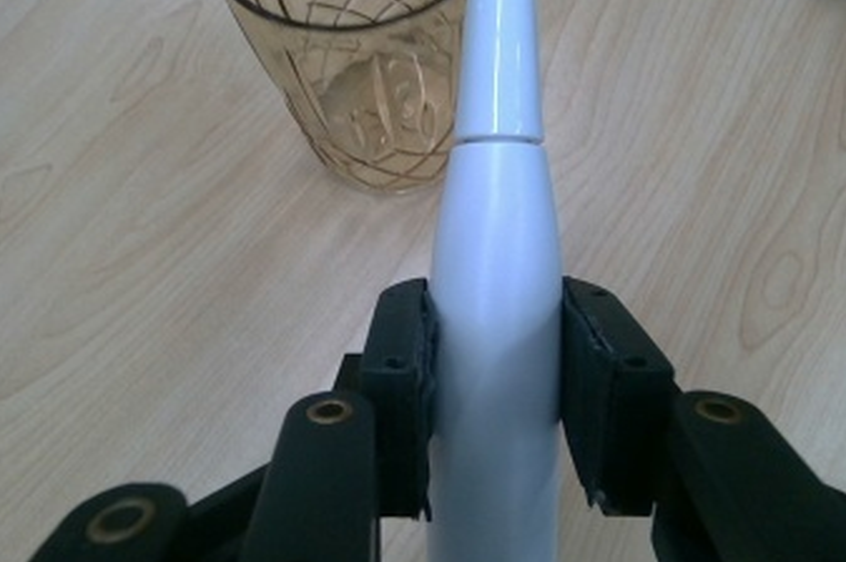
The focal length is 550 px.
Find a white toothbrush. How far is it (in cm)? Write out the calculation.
Pixel: (495, 370)
Edge pixels: (430, 293), (560, 294)
Size in pixels = √((560 − 430)² + (294 − 293)²) = 130 px
Real size ≈ 2.3 cm
Depth = focal length × real size / size in pixels = 550 × 2.3 / 130 = 9.7 cm
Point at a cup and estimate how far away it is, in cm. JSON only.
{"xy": [360, 99], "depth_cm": 15.3}
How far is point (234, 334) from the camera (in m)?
0.21
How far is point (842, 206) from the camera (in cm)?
21.7
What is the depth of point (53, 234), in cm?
22.3
